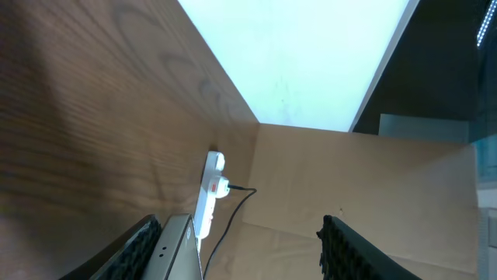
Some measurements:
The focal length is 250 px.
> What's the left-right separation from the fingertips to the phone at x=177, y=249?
left 0.023 metres
